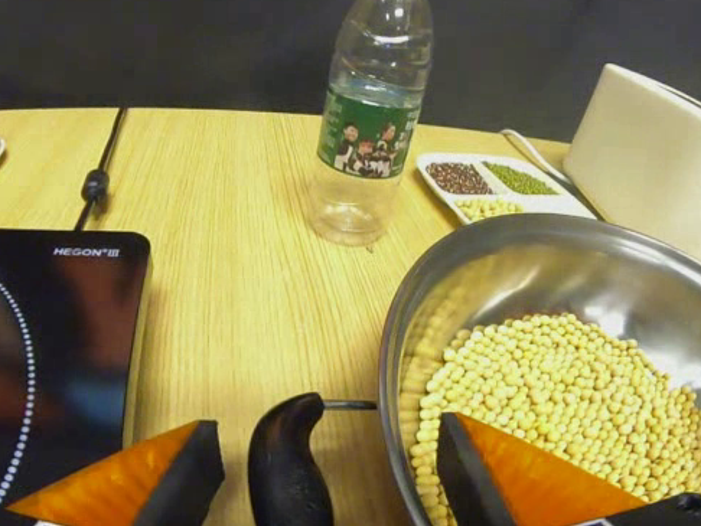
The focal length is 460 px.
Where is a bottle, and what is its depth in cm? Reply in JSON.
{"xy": [380, 56], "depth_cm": 26.4}
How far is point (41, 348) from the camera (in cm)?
15.3
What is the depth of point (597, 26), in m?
0.54
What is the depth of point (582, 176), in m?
0.46
